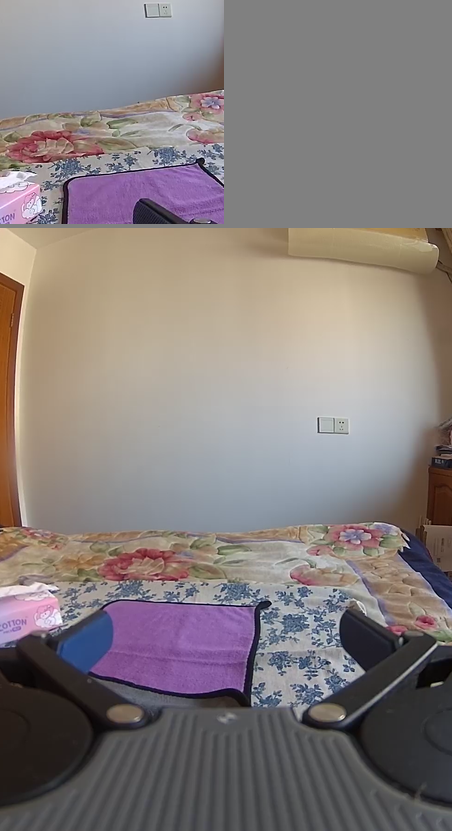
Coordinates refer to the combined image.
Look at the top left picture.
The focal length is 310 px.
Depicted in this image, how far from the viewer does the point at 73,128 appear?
0.99m

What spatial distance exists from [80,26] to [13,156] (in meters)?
1.15

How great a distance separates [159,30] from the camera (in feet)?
6.10

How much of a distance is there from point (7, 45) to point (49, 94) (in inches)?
14.92

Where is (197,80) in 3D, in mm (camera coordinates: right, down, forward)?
(563, -207, 1971)

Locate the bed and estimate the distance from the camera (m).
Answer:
[179,111], 1.092 m

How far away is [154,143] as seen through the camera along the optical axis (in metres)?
0.84

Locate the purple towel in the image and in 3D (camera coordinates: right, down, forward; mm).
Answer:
(151, 183), at (75, 129, 563)

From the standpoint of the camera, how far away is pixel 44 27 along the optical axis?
5.662 ft

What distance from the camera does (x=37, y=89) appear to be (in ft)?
5.90

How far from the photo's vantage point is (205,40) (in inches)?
75.86

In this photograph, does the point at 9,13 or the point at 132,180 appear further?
the point at 9,13

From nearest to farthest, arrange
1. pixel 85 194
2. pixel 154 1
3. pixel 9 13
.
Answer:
pixel 85 194, pixel 9 13, pixel 154 1

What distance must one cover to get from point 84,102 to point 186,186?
1.38 metres

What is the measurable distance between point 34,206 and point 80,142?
0.43 meters

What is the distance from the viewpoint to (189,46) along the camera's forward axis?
75.43 inches

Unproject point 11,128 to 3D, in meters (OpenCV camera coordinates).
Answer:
(-0.328, 0.055, 0.988)

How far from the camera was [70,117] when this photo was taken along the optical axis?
1076 millimetres

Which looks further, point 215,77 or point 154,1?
point 215,77
